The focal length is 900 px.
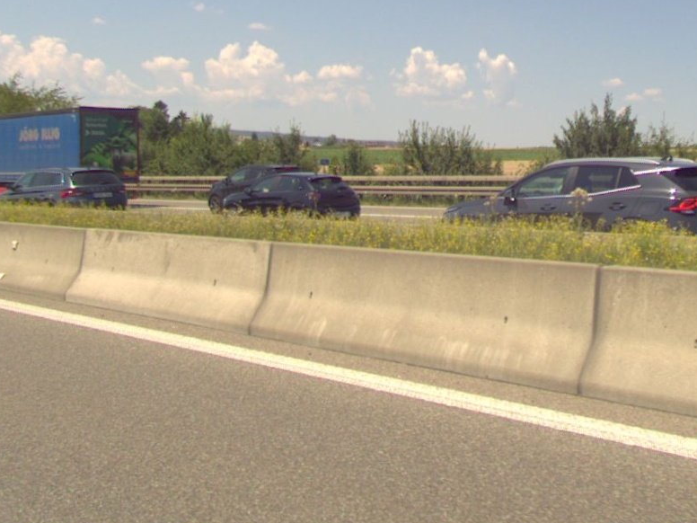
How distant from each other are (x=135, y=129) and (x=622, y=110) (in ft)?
63.6

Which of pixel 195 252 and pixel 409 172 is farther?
pixel 409 172

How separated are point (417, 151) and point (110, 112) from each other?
12610mm

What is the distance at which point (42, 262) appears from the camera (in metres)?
11.6

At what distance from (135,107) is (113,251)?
27936 mm

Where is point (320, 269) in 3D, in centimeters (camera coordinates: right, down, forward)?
(-23, 5, 783)

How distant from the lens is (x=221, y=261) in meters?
8.90

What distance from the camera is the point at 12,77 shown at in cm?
7338

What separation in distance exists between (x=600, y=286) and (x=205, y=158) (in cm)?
4571

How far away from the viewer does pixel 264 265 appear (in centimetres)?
844

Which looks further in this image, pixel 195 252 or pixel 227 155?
pixel 227 155

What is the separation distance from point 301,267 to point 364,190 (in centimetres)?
1240

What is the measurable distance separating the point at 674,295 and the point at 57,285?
7.84 meters

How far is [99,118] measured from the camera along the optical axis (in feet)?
118

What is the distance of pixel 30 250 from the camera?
11821mm

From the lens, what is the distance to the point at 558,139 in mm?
33192

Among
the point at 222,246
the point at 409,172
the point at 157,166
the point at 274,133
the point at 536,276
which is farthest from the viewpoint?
the point at 157,166

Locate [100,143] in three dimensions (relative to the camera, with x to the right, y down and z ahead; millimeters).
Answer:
(-9662, -4587, 36040)

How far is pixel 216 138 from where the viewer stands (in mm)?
49853

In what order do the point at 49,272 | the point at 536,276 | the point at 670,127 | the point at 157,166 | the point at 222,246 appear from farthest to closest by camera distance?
the point at 157,166 → the point at 670,127 → the point at 49,272 → the point at 222,246 → the point at 536,276

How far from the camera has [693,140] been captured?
2965 centimetres

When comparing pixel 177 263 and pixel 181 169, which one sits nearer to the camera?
pixel 177 263

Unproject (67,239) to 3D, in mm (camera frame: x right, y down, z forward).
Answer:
(-3315, -285, 11121)
